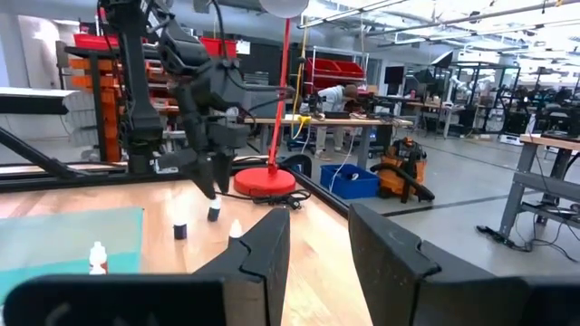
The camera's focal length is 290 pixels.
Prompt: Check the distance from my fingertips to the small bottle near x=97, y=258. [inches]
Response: 13.6 in

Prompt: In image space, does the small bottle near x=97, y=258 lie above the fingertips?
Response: no

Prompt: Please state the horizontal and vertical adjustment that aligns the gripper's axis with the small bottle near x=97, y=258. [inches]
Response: left: 9.4 in, down: 6.6 in

